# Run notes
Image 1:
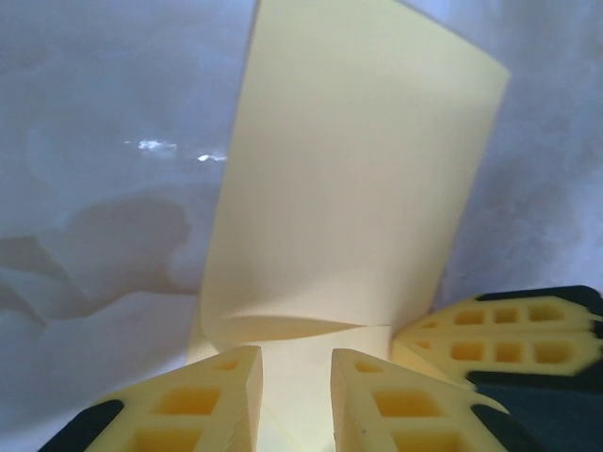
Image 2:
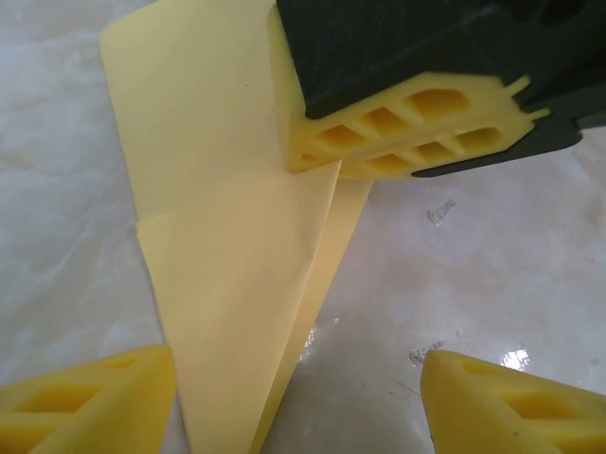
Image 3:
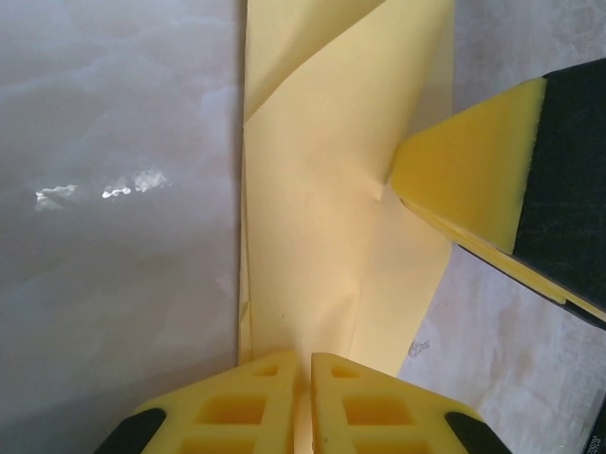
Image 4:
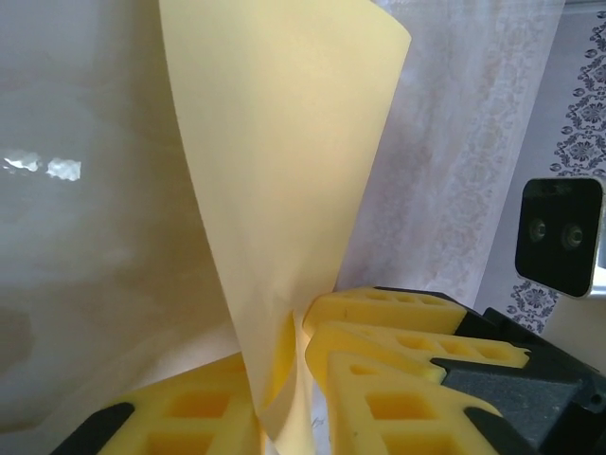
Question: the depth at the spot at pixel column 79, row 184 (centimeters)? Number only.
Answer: 6.7

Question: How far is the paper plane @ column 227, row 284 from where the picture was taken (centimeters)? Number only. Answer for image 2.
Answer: 11.4

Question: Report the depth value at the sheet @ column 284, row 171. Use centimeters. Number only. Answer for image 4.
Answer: 10.4

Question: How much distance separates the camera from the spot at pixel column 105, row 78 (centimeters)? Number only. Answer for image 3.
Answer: 6.7

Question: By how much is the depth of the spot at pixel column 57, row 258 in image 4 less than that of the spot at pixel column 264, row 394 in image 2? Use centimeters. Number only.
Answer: 3.7

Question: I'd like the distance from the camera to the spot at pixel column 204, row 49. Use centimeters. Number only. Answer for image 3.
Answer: 7.9

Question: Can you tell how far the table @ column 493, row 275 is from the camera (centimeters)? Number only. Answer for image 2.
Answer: 13.4

